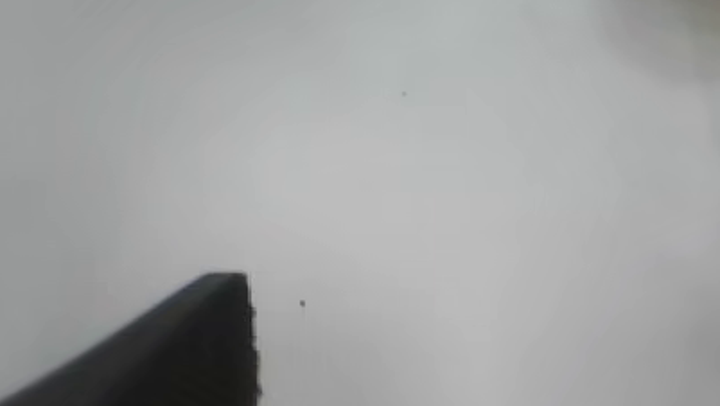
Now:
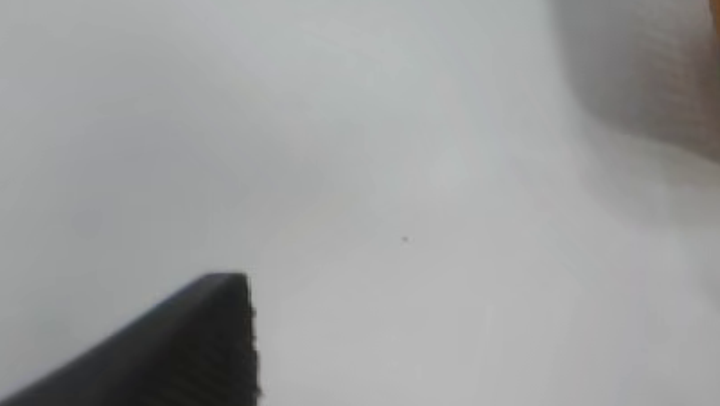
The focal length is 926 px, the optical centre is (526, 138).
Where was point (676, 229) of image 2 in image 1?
[699, 84]
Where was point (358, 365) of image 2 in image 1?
[354, 231]
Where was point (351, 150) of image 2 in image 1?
out of view
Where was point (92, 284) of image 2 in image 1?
[65, 140]
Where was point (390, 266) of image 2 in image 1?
[387, 123]
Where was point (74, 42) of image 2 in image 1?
out of view
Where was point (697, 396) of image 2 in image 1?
[713, 267]
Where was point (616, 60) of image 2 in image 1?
out of view
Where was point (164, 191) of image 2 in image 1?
[137, 35]
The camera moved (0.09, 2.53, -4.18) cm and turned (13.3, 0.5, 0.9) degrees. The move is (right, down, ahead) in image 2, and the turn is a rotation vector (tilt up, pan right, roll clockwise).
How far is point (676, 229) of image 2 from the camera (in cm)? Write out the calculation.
Match in image 1: (699, 84)
Lens distortion: small
With the camera's turn undone = (699, 84) rotated by (-13.3, -0.5, -0.9) degrees = (694, 298)
Parallax in y = 298 - 229 = 69 px
Pixels from centre = 298 - 138 = 160 px
Depth = (focal length * move down - pixels from centre * move ahead) / parallax = (926 * 2.53 - 160 * (-4.18)) / 69 = (2342.78 - (-668.8)) / 69 = 3011.58 / 69 = 43.6 cm
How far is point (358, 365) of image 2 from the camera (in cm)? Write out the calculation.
Match in image 1: (354, 231)
Lens distortion: small
With the camera's turn undone = (354, 231) rotated by (-13.3, -0.5, -0.9) degrees = (340, 461)
Parallax in y = 461 - 365 = 96 px
Pixels from centre = 461 - 138 = 323 px
Depth = (focal length * move down - pixels from centre * move ahead) / parallax = (926 * 2.53 - 323 * (-4.18)) / 96 = (2342.78 - (-1350.14)) / 96 = 3692.92 / 96 = 38.5 cm
